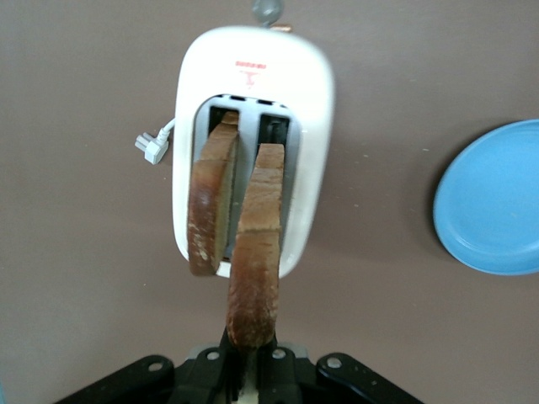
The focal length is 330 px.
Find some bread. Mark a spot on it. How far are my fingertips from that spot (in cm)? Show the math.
Where the fingertips would meet: at (251, 328), depth ≈ 16.4 cm
Bread: at (212, 174), depth ≈ 21.5 cm
Forward = object depth − fingertip depth = 21.5 − 16.4 = 5.1 cm
Right of the fingertips ≈ -2.9 cm
Down from the fingertips ≈ -8.3 cm
Distance = √(forward² + right² + down²) = √(5.1² + (-2.9)² + (-8.3)²) = 10.2 cm
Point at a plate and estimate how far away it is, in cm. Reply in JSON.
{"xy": [487, 194], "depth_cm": 40.8}
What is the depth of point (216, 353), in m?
0.118
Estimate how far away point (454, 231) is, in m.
0.426
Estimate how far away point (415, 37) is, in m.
0.363
